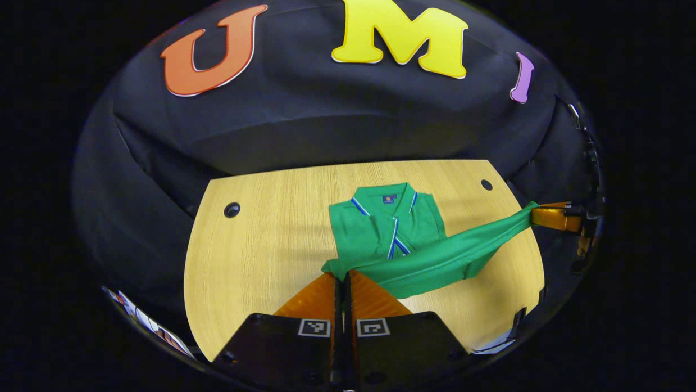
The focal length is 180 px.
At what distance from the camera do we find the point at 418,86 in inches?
12.74

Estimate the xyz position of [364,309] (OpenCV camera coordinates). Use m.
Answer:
(0.010, 0.074, 0.085)

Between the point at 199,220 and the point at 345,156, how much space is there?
47.9cm

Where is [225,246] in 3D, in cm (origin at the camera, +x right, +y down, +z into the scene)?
(-29.6, 13.6, 34.6)

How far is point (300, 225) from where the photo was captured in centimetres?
39.4

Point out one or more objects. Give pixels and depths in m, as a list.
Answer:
- table (257, 247): 0.351 m
- shirt (380, 230): 0.379 m

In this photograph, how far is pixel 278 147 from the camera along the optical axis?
1.413 ft

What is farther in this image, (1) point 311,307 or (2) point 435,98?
(2) point 435,98

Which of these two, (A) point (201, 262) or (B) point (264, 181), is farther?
(B) point (264, 181)

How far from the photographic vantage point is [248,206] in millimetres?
423

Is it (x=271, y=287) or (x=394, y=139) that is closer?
(x=271, y=287)

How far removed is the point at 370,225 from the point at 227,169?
0.451m

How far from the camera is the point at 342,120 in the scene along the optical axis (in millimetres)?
391

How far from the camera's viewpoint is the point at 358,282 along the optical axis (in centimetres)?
12.1

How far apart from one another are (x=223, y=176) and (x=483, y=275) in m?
0.802

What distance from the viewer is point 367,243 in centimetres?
36.4

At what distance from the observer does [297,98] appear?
1.072 feet
